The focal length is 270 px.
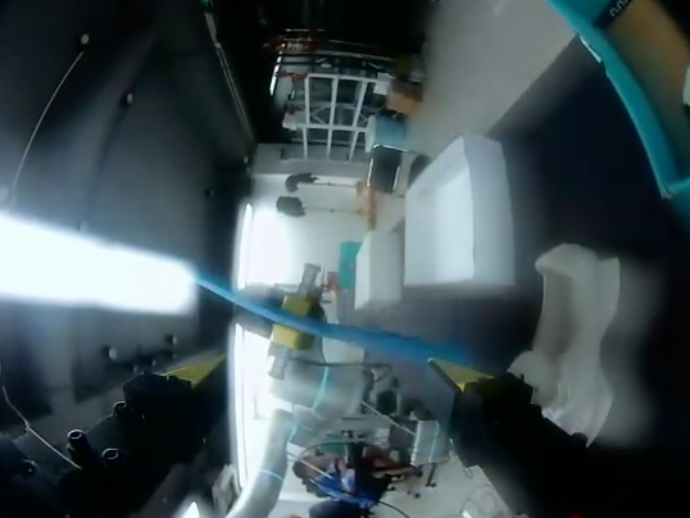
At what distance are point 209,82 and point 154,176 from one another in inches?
63.54

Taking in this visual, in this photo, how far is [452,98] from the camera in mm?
2036

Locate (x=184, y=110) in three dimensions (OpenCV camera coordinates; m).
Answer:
(-2.187, -2.066, 2.842)

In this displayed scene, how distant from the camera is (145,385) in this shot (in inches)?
2.38

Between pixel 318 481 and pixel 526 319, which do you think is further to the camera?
pixel 318 481

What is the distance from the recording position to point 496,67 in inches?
51.53

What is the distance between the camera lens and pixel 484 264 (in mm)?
425

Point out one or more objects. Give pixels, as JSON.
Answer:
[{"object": "insole", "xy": [316, 326]}]

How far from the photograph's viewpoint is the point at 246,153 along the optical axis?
4.821 metres

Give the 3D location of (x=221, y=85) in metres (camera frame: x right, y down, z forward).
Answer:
(-1.845, -2.668, 3.192)

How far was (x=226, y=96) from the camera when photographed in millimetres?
3438

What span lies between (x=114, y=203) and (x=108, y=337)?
4.850 ft

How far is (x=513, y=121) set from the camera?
0.408 m

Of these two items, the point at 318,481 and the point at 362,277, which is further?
the point at 318,481

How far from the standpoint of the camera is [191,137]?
3.249 meters

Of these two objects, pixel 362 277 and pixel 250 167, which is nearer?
pixel 362 277

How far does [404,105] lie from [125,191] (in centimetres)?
333.4

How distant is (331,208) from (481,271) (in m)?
4.469
